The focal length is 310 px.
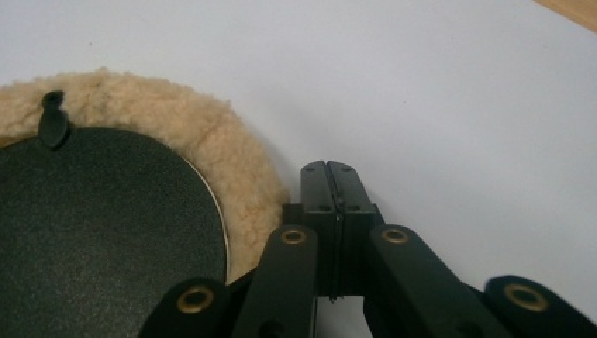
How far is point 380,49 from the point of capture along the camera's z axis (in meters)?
0.157

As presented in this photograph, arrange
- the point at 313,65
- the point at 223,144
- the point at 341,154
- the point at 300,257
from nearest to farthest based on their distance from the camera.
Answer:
the point at 300,257 < the point at 223,144 < the point at 341,154 < the point at 313,65

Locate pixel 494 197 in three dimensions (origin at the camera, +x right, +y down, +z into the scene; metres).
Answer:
(0.080, 0.012, 0.123)

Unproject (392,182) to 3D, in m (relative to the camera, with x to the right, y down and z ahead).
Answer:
(0.038, 0.006, 0.124)

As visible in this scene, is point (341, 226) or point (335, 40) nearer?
point (341, 226)

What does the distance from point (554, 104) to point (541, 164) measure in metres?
0.037

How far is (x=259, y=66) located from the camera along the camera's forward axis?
14.8 cm

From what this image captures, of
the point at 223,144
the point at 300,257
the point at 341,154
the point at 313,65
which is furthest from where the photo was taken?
the point at 313,65

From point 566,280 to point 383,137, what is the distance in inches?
3.32

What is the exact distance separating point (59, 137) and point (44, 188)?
0.016 meters

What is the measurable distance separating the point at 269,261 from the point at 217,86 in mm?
103

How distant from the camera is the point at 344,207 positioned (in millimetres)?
77

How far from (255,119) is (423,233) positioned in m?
0.083

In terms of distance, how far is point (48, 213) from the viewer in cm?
9.3

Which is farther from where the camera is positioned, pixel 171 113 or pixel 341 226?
pixel 171 113

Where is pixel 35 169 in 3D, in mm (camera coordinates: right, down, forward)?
(-82, 0, 95)

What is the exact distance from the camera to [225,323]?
52 millimetres

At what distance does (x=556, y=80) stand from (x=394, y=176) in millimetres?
106

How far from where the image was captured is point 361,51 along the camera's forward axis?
0.156 metres

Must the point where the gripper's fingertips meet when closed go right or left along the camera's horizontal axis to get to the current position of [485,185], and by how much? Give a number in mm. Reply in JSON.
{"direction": "right", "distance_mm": 68}

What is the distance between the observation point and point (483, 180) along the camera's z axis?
0.414 ft

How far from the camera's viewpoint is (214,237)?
0.092 m

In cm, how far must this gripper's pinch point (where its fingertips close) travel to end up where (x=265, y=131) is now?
3.8

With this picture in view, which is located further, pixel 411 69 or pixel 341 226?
pixel 411 69

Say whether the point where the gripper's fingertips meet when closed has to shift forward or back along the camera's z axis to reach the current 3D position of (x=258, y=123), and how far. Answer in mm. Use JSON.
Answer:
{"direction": "forward", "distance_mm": 22}

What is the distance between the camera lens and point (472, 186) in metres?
0.125

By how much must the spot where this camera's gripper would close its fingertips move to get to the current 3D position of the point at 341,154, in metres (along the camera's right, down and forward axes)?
(0.010, -0.013, 0.017)
